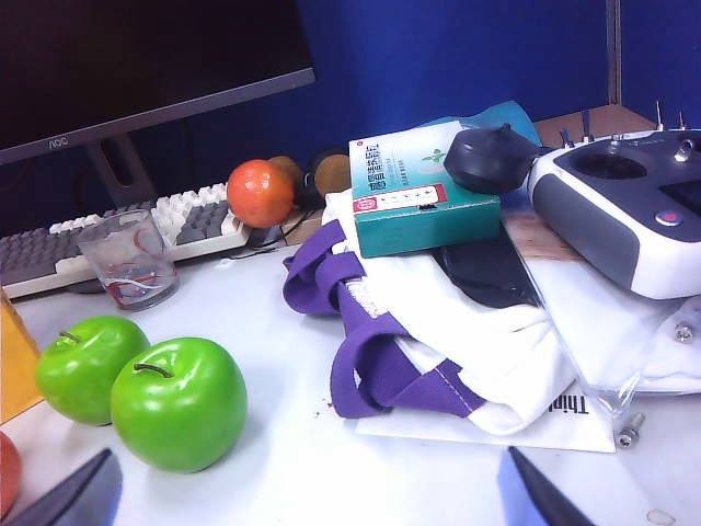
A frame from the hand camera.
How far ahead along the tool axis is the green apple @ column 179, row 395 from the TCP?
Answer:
0.144 metres
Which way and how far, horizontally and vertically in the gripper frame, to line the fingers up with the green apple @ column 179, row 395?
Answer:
left by 0.098 metres; down by 0.137 metres
